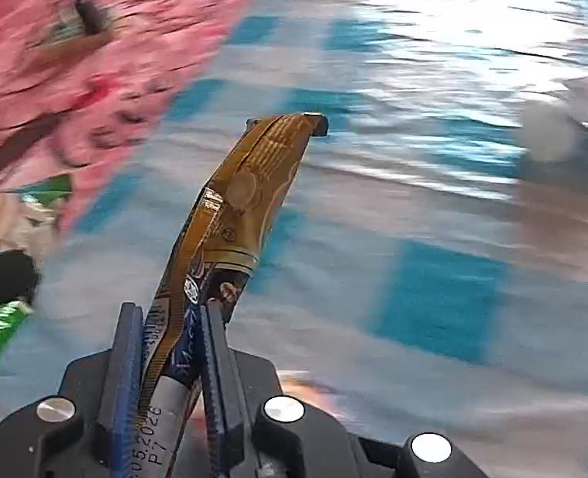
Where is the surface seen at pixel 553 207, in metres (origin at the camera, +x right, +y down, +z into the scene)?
(0.143, -0.013, 0.231)

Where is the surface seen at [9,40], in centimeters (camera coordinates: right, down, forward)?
(-62.5, -45.0, 86.7)

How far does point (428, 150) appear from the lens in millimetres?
273

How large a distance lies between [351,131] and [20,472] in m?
0.27

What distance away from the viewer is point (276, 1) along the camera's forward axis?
44.5 centimetres

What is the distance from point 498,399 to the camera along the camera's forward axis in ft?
0.58

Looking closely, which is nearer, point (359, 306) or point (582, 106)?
point (359, 306)

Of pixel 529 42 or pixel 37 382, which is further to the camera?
pixel 529 42

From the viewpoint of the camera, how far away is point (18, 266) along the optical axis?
0.16 metres

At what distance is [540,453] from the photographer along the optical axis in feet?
0.52

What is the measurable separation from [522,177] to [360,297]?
11.8 centimetres

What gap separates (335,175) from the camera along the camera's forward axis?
10.80 inches

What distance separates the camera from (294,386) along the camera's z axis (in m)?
0.19

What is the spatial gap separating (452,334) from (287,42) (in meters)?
0.29

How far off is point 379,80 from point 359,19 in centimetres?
10.0

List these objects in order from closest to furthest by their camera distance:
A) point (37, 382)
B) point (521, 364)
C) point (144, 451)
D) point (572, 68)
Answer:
point (144, 451), point (521, 364), point (37, 382), point (572, 68)

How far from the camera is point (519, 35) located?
33.6cm

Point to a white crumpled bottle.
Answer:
[561,128]
